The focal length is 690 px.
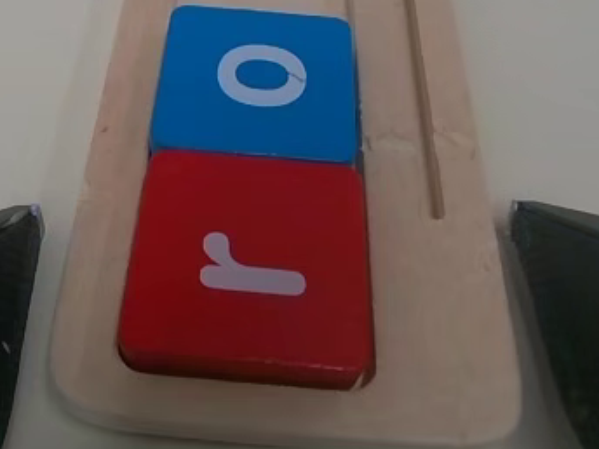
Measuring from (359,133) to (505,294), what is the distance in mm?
31

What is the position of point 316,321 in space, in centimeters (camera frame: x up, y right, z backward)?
(-1.2, 0.2, -8.5)

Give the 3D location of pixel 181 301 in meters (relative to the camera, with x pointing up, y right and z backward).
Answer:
(-0.009, -0.015, -0.085)

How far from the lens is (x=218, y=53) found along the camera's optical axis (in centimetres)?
10.6

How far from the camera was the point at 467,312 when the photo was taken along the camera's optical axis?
9.7cm

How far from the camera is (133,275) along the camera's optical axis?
0.281ft

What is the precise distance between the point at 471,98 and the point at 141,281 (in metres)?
0.071

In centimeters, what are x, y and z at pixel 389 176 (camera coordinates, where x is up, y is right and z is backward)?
(0.8, 1.4, -10.8)

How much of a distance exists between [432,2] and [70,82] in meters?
0.070

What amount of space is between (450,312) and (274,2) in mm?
71

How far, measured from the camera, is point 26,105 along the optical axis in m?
0.118

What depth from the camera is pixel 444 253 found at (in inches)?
3.98

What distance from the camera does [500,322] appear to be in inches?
3.81

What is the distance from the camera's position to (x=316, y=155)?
0.098 meters

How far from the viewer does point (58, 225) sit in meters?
0.106

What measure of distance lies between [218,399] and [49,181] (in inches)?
1.94

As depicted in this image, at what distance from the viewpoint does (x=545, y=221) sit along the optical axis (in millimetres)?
94

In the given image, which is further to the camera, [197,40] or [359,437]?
[197,40]
